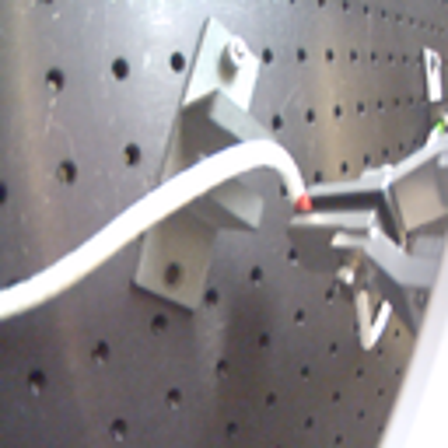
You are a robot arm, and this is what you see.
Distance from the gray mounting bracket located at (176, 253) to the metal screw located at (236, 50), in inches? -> 2.7
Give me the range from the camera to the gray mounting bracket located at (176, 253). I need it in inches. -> 5.5
